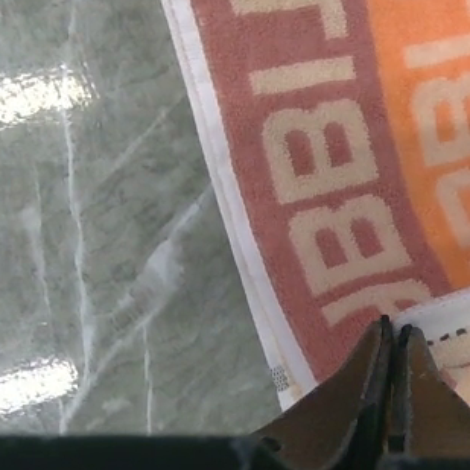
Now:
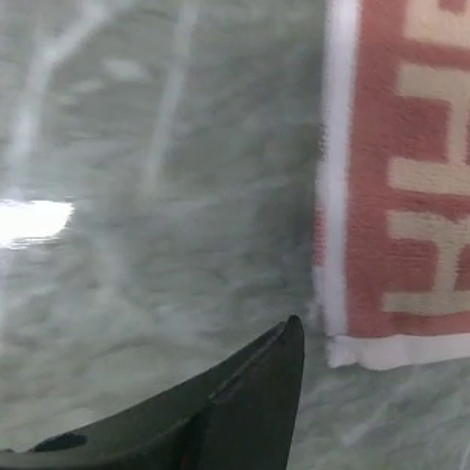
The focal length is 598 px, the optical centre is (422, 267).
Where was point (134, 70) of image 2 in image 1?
[121, 403]
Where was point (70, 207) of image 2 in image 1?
out of view
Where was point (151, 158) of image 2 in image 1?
hidden
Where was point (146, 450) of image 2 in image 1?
on the gripper
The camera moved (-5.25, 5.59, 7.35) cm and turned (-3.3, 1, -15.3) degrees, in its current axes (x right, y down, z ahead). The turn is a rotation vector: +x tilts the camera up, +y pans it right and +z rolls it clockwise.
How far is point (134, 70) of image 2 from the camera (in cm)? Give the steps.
Match in image 1: (121, 403)
Lens distortion: small
With the camera's turn undone = (121, 403) rotated by (3.3, -1, 15.3) degrees = (89, 283)
Disparity in y = 283 − 70 = 213 px
Pixels from centre = 283 − 267 = 16 px
Depth = (focal length × move down − pixels from centre × move ahead) ÷ disparity = (598 × 5.59 − 16 × 7.35) ÷ 213 = (3342.82 − 117.6) ÷ 213 = 3225.22 ÷ 213 = 15.1 cm
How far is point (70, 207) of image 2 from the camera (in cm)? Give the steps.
Match in image 1: out of view, so can't triangulate
Depth ≈ 15.5 cm
